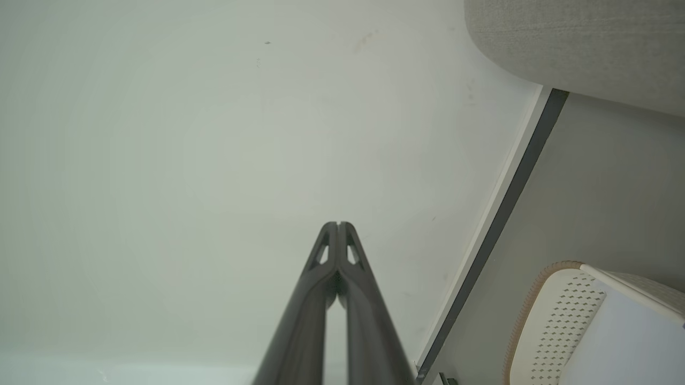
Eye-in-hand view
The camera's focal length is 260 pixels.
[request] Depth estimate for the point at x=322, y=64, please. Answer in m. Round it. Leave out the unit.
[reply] 0.45
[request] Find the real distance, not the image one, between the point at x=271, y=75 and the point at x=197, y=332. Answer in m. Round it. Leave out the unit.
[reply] 0.66
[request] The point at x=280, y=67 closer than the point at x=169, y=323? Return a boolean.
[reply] true
